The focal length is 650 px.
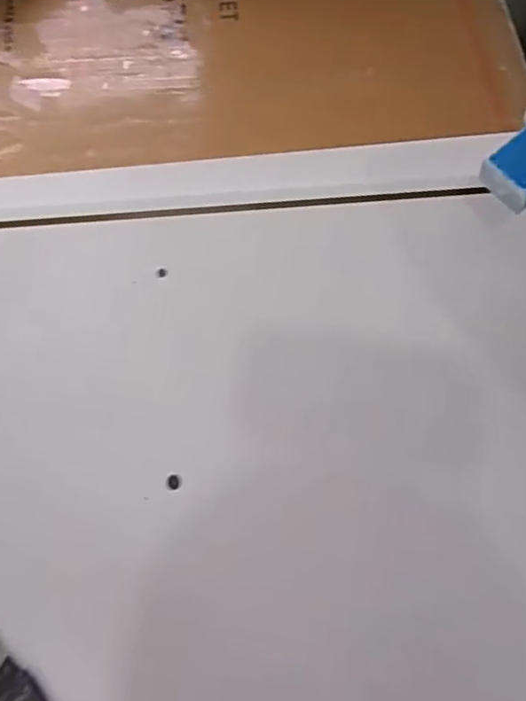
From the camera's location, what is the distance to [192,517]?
11.30 inches

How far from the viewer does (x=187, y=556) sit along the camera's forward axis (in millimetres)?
283

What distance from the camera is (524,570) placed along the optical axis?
0.954ft

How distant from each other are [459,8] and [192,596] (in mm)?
710

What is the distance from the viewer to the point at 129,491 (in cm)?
28.7

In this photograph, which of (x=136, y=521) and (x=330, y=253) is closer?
(x=136, y=521)

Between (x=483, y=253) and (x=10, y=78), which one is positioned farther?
(x=10, y=78)

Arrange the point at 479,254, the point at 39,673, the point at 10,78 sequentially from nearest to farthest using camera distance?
the point at 39,673
the point at 479,254
the point at 10,78

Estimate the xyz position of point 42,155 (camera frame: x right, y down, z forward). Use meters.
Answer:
(-0.237, -0.208, 0.649)

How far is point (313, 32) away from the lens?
0.712m

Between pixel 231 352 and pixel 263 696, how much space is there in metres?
0.130

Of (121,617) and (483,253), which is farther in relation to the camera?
(483,253)

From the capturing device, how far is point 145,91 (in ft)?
2.212

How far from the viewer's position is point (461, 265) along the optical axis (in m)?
0.331

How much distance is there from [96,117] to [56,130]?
0.150 ft

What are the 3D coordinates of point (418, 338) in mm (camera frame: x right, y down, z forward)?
(72, -9, 318)

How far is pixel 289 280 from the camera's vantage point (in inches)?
12.53

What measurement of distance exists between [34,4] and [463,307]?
0.647 metres

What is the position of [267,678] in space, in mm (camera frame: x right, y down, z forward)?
(0, 119, 277)

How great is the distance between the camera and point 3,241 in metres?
0.306

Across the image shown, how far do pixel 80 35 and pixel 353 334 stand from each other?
1.879 ft

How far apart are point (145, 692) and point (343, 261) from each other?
19.6cm

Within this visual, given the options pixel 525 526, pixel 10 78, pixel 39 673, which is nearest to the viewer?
pixel 39 673
